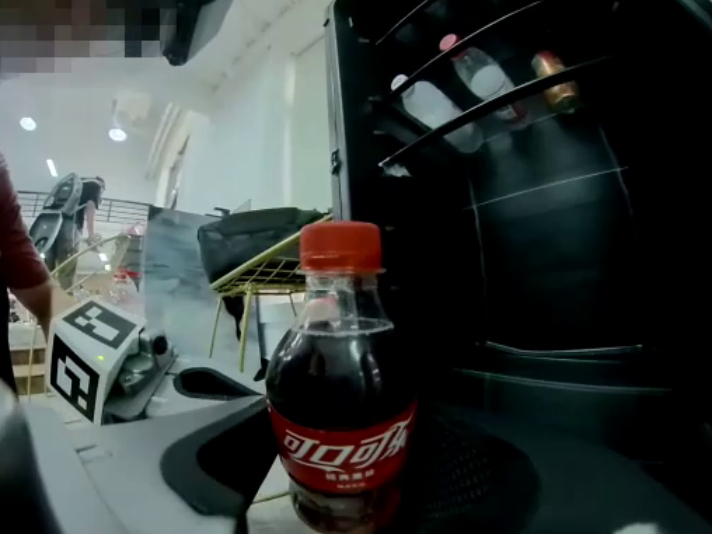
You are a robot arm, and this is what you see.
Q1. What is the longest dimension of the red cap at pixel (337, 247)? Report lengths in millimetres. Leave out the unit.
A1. 28

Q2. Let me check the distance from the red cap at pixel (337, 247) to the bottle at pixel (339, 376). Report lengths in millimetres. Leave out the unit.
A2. 41

